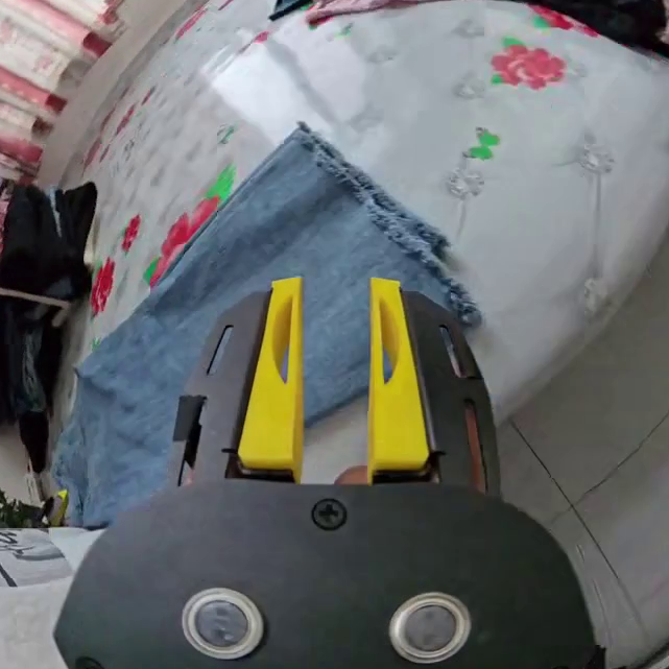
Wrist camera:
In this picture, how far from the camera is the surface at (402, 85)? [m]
0.232m from the camera.

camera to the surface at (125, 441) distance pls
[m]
The camera is 0.370m from the surface at (125, 441).

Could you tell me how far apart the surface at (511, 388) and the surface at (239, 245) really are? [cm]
27.0cm or so.

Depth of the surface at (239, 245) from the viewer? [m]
Close to 0.277m.

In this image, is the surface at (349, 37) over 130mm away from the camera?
yes

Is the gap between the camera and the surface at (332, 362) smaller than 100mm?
no

